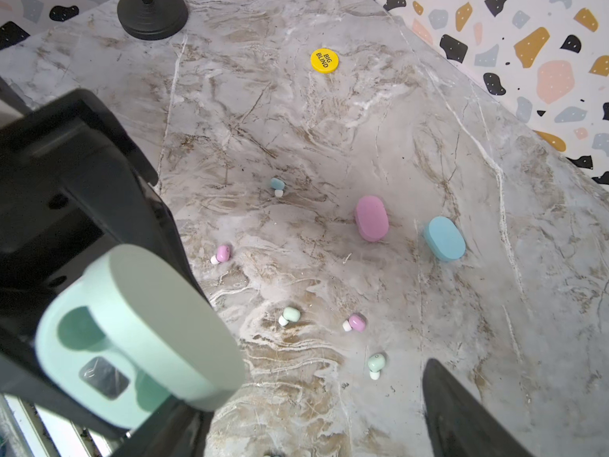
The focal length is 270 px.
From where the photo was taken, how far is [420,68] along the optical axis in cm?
47.1

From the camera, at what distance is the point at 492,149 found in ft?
1.388

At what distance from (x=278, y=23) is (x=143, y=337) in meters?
0.574

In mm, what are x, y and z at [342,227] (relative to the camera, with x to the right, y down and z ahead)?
(55, -1, 379)

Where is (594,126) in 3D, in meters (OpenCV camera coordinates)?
(0.463, -0.153, 0.389)

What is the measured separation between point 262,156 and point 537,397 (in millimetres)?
476

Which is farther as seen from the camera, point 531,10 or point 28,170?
point 531,10

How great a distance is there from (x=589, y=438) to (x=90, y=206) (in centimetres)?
53.0

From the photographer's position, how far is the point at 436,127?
43.4cm

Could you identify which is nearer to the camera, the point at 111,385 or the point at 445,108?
the point at 111,385

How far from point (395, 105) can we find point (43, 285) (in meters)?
0.476

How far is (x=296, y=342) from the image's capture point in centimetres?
33.3

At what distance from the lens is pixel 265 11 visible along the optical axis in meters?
0.504

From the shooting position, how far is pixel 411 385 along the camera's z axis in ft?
1.048

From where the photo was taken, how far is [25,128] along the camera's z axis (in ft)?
0.332

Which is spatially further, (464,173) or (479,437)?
(464,173)

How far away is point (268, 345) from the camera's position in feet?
1.090

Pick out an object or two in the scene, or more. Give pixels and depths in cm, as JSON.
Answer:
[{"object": "open charging case", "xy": [140, 317], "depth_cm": 7.3}, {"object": "pale green earbud", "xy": [376, 364], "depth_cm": 31.5}]
